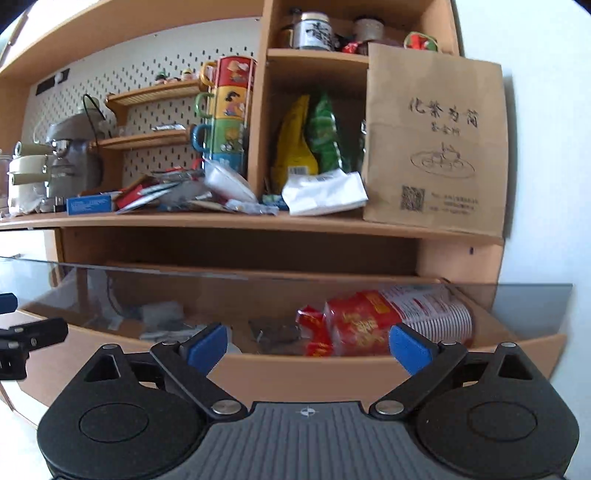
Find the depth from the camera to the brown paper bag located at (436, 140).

32.0 cm.

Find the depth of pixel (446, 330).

35.4 cm.

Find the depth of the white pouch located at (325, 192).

34.5 cm.

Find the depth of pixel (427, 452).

4.1 cm.

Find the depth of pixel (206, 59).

57.2 cm.

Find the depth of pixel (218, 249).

67.0 cm.

